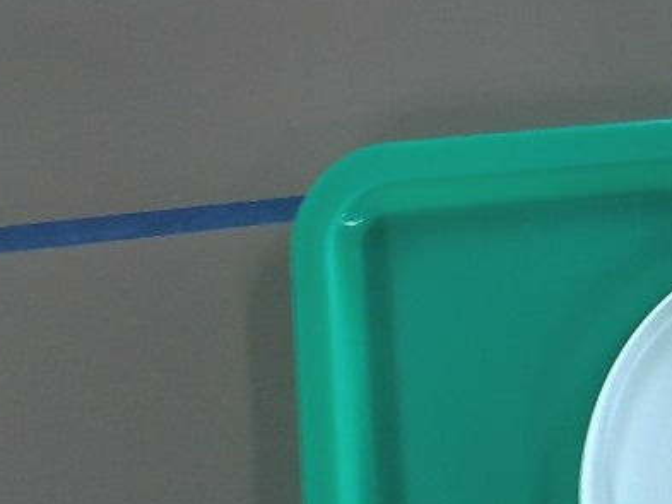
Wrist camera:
How much distance separates the camera from the spot at (659, 369)?
approx. 0.303 meters

Distance of the spot at (671, 296) from the lens?
approx. 0.288 meters

Report the depth value at the spot at (38, 99).
approx. 0.313 meters

Could you tell me how far apart the spot at (317, 234) and the spot at (671, 296) really are?
approx. 0.133 meters

How far from the camera would you say the spot at (47, 474) is?
approx. 0.316 meters

